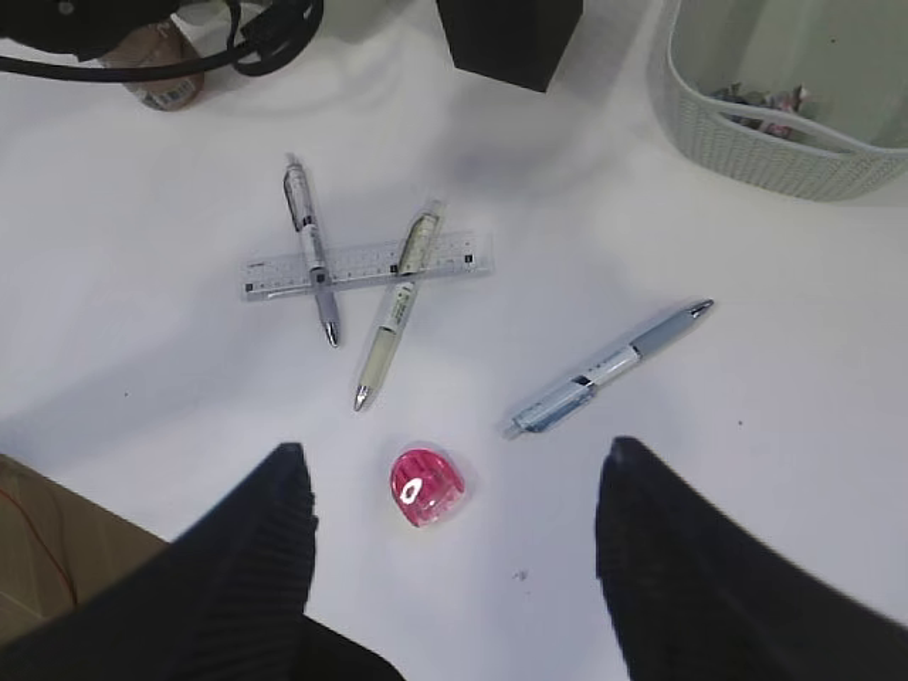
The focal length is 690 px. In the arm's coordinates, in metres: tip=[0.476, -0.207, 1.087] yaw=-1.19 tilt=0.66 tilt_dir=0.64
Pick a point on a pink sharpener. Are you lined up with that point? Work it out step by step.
Pink sharpener: at (427, 485)
Where the gripper would land if it went straight down: (540, 458)
Gap right in the image ≈ -0.065 m
Gap up in the image ≈ -0.016 m
Image right, in the arm's axes = (cos(yaw), sin(yaw)) = (cos(-1.19), sin(-1.19)) = (0.372, -0.928)
Image up, in the arm's axes = (-sin(yaw), cos(yaw)) = (0.928, 0.372)
Move = gap right * image right + gap up * image up = -0.065 * (0.372, -0.928) + (-0.016) * (0.928, 0.372) = (-0.039, 0.054) m
Target = tip + move = (0.476, -0.207) + (-0.039, 0.054) = (0.437, -0.153) m
Distance to move = sqrt((-0.039)^2 + 0.054^2) = 0.067 m
Lined up (within 0.02 m)? 0.067 >= 0.02, so no
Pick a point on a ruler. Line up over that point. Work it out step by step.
Ruler: at (461, 254)
Where the gripper would land if it went straight down: (540, 458)
Gap right in the image ≈ -0.047 m
Gap up in the image ≈ 0.131 m
Image right, in the arm's axes = (cos(yaw), sin(yaw)) = (cos(-1.19), sin(-1.19)) = (0.372, -0.928)
Image up, in the arm's axes = (-sin(yaw), cos(yaw)) = (0.928, 0.372)
Move = gap right * image right + gap up * image up = -0.047 * (0.372, -0.928) + 0.131 * (0.928, 0.372) = (0.104, 0.092) m
Target = tip + move = (0.476, -0.207) + (0.104, 0.092) = (0.580, -0.115) m
Distance to move = sqrt(0.104^2 + 0.092^2) = 0.139 m
Lined up to begin with (within 0.02 m)? 0.139 >= 0.02, so no
